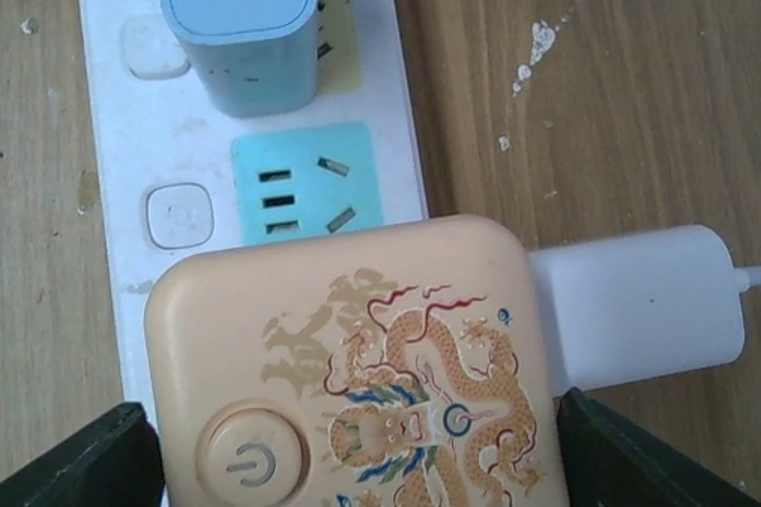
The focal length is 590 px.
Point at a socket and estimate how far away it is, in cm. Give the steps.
Pixel: (305, 183)
Edges: (237, 192), (376, 171)
Apparent span = √((376 − 237)² + (192 − 171)²) = 141 px
Real span ≈ 3.4 cm
Depth = focal length × real span ÷ apparent span = 590 × 3.4 ÷ 141 = 14.2 cm
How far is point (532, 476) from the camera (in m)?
0.08
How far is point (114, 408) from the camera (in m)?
0.08
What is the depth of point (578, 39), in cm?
18.3
